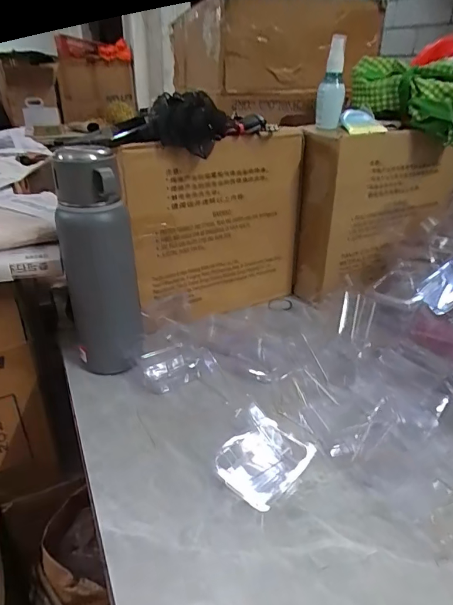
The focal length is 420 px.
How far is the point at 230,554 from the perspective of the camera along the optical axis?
0.350 m

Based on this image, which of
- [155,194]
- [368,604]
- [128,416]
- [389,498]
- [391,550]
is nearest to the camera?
[368,604]

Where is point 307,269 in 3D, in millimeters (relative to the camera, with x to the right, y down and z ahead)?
(141, -58, 731)

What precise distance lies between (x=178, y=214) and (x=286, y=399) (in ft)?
0.985

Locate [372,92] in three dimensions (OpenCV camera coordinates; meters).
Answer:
(0.232, -0.333, 0.665)

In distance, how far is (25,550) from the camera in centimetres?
76.9

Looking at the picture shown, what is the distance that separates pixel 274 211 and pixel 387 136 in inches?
7.75

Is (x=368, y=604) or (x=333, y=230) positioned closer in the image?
(x=368, y=604)

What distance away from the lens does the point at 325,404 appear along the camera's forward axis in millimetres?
494

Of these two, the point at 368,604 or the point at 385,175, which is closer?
the point at 368,604

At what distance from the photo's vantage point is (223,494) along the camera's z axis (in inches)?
15.67

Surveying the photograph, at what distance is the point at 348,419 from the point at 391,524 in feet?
0.372

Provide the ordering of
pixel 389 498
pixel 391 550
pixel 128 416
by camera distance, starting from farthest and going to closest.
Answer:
pixel 128 416 > pixel 389 498 > pixel 391 550

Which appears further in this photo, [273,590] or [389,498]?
[389,498]

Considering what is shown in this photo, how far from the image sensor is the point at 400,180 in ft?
2.200

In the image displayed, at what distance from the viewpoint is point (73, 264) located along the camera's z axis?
0.535 m

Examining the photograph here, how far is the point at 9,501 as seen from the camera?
76.2 cm

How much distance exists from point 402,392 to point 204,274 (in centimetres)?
33.1

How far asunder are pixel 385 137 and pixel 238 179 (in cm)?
22.6

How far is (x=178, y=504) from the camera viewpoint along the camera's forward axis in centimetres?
39.2

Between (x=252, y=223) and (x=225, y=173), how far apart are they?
0.090 meters

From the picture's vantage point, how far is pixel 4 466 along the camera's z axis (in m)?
0.741

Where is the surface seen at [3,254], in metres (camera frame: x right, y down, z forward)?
(-0.274, -0.059, 0.513)
